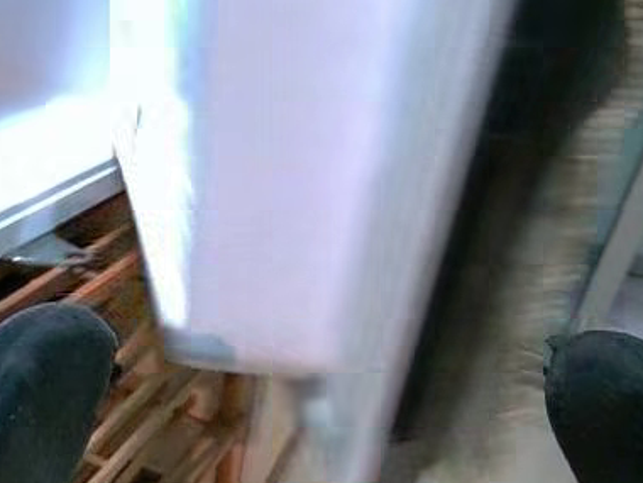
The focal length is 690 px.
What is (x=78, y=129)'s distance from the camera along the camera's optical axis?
1.807 feet

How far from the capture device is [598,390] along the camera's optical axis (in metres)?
0.087

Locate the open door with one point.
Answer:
[307,190]

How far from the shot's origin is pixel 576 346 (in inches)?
3.70

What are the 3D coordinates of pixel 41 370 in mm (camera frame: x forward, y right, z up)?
(76, -32, -15)

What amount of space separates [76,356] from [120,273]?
0.379m

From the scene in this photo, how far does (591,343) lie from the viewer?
0.302 ft

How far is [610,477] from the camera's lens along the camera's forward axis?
86 millimetres

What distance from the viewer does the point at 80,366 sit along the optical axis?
0.089m

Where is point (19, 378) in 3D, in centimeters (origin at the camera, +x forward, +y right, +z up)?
(7.1, -3.3, -1.5)

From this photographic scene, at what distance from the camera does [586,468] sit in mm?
92

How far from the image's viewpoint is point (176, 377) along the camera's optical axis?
2.084ft
